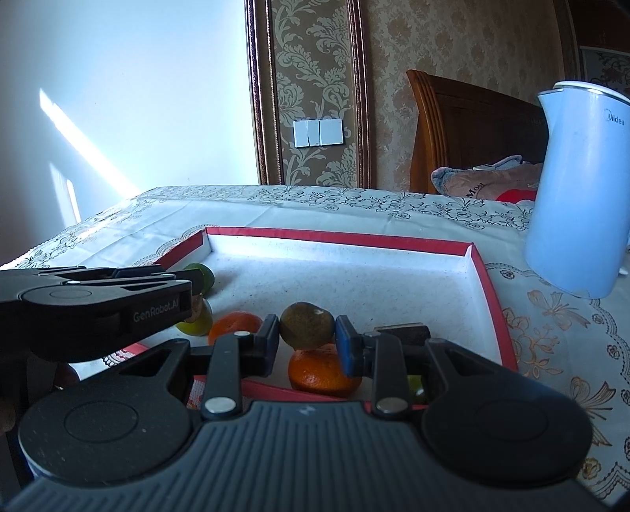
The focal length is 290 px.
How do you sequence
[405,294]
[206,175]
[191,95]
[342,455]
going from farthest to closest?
[206,175] > [191,95] > [405,294] > [342,455]

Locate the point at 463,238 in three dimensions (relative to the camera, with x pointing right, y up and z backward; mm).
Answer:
(216, 14, -363)

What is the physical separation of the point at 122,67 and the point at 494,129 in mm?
1618

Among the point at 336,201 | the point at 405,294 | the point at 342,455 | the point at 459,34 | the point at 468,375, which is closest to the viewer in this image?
the point at 342,455

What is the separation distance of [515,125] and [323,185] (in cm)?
121.7

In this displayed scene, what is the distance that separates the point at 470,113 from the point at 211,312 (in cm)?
135.5

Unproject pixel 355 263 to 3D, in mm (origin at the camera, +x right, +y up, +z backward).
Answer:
(53, -15, -312)

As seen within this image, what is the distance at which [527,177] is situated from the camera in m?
1.021

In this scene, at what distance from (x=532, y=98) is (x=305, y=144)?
1750 millimetres

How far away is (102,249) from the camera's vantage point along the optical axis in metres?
0.410

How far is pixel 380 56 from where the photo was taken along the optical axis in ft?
3.104

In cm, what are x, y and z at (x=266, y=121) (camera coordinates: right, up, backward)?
(-12.6, 40.2, -86.0)

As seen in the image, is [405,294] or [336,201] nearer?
[405,294]

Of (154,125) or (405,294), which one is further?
(154,125)

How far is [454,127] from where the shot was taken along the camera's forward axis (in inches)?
41.24

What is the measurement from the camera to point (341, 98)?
0.919 m

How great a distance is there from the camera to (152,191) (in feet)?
2.479

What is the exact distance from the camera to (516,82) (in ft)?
4.091

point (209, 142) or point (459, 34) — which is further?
point (459, 34)

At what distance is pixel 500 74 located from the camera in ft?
3.876

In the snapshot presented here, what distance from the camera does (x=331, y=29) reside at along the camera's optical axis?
31.58 inches

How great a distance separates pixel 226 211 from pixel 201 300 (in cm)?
31.3

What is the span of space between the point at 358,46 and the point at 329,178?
51.4 centimetres
